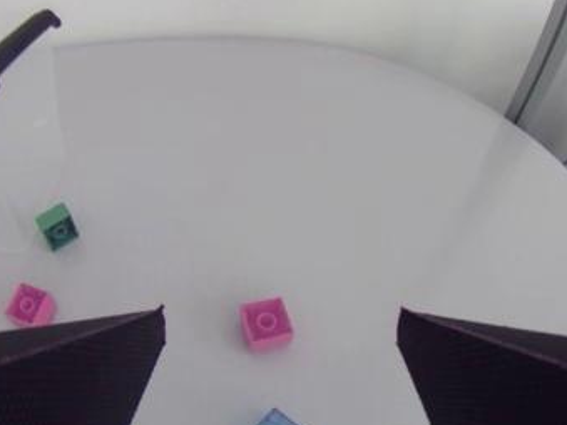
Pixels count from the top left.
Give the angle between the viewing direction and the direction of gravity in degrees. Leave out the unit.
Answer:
43
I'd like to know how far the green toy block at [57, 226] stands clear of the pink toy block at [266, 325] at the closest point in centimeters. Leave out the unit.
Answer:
16.7
